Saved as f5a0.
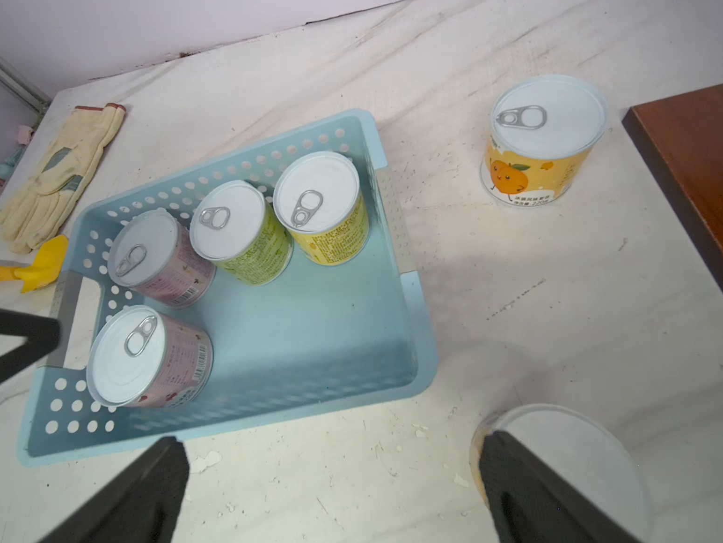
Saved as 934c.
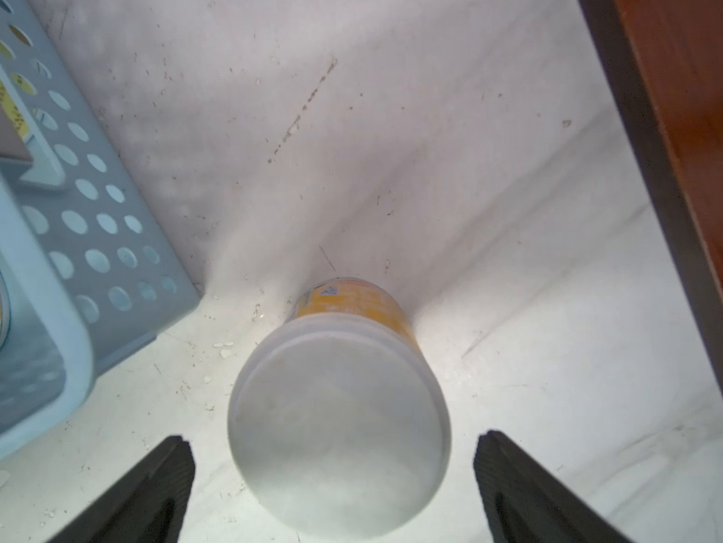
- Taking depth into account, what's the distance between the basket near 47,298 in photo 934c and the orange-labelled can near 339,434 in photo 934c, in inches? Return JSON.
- {"value_in": 3.4}
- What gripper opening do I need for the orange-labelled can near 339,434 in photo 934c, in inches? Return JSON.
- {"value_in": 2.6}
